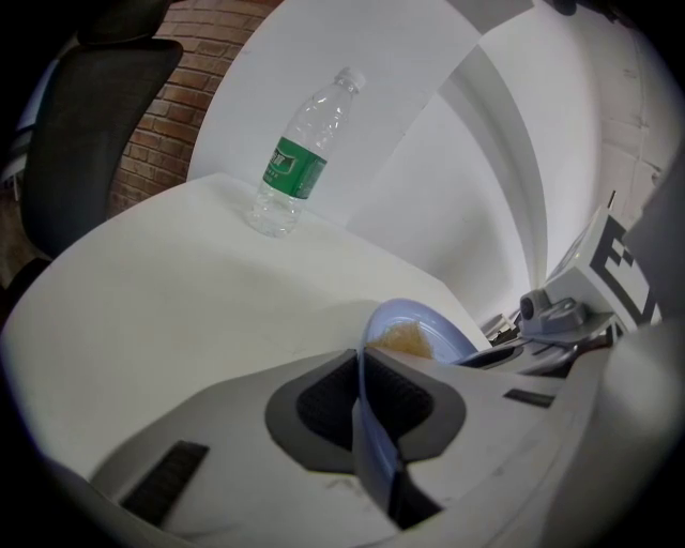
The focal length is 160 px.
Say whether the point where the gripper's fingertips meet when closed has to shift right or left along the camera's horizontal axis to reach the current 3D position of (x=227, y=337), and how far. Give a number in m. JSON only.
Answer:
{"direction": "left", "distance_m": 0.090}

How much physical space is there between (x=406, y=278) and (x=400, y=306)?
0.662ft

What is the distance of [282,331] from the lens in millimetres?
119

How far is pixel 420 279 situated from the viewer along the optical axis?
0.453 metres

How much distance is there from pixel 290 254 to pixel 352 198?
0.781ft

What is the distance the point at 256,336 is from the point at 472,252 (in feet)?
3.574

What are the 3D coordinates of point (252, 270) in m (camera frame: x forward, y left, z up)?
(0.146, 0.095, 0.000)

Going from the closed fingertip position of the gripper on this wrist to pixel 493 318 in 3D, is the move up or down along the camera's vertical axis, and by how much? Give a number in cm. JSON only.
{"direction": "down", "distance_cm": 56.0}

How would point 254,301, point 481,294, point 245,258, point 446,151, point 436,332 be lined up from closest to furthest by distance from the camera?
point 254,301 → point 245,258 → point 436,332 → point 446,151 → point 481,294

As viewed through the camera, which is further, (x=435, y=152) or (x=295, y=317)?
(x=435, y=152)

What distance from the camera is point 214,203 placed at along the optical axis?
0.183 meters

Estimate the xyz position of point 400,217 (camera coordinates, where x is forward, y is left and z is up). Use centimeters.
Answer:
(62.8, -21.7, 21.4)

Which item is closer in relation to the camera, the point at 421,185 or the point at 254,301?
the point at 254,301

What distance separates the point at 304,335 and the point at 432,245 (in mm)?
783

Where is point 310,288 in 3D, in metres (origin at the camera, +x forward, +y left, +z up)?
(0.177, 0.042, -0.021)

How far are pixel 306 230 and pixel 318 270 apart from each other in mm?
107

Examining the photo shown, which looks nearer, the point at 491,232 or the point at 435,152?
the point at 435,152

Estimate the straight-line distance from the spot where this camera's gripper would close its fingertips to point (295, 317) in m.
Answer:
0.062

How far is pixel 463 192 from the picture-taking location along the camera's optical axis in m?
0.593

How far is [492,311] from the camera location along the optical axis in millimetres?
1436

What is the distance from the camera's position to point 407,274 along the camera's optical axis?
0.417 m

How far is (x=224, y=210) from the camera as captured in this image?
0.610ft

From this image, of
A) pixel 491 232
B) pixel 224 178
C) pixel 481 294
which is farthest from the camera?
pixel 481 294

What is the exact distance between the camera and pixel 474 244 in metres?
0.788

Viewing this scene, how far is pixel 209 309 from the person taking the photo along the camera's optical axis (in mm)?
94

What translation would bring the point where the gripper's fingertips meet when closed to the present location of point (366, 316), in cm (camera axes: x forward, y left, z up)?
(8.4, -1.5, -0.4)

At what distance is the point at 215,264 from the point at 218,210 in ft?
0.362
